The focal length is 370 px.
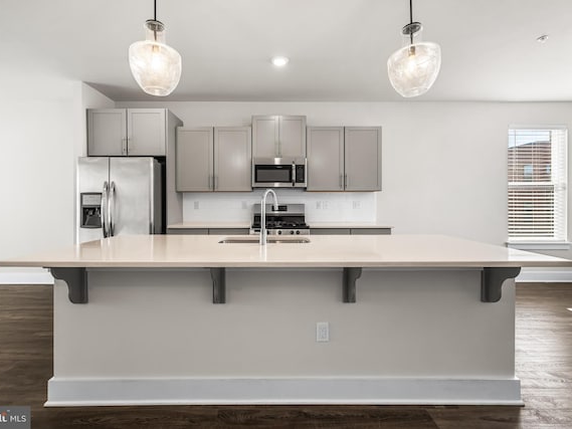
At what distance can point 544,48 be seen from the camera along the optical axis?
340 centimetres

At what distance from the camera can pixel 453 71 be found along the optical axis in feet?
13.0

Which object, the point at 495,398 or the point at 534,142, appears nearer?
the point at 495,398

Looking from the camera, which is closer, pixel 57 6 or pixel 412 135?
pixel 57 6

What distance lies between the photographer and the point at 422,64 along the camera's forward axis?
80.0 inches

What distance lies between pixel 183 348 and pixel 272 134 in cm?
308

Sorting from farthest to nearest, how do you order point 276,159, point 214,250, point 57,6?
1. point 276,159
2. point 57,6
3. point 214,250

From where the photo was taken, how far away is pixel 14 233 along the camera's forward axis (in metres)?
5.13

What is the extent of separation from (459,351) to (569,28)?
281cm

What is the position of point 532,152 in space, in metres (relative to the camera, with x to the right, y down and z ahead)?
(3.44, -0.87, 5.20)

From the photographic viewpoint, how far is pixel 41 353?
2743 millimetres

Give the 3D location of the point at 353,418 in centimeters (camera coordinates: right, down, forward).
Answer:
(35, 105, 191)

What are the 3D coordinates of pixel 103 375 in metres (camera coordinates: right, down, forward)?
(-1.02, 0.90, 2.04)

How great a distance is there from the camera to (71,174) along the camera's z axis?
512 centimetres

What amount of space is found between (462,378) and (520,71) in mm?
3454

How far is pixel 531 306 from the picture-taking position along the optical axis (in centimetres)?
399

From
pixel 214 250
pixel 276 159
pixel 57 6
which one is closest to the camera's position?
pixel 214 250

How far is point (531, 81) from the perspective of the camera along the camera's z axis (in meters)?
4.28

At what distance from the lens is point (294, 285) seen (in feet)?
6.77

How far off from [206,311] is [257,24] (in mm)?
2230

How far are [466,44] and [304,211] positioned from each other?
2.62 metres

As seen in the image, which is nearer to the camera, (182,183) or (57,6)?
(57,6)

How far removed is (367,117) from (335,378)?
151 inches
